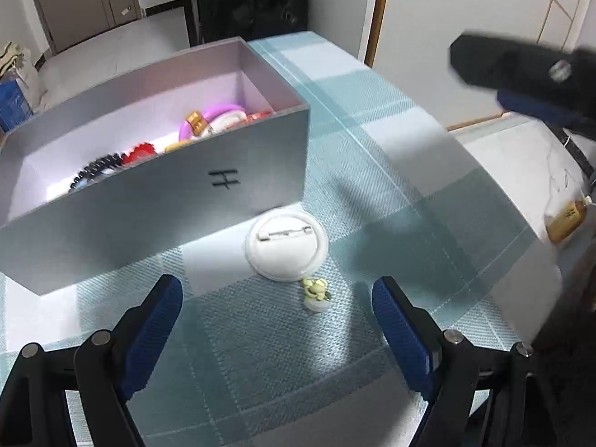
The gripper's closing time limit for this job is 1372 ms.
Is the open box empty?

No, it holds small items.

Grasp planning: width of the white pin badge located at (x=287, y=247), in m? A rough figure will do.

Approx. 0.04 m

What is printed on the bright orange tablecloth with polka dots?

The tablecloth isn't orange with polka dots; it has a blue-green and white checked pattern.

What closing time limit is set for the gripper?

The gripper's closing time limit is 1372 ms.

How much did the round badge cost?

Can't tell from the photo.

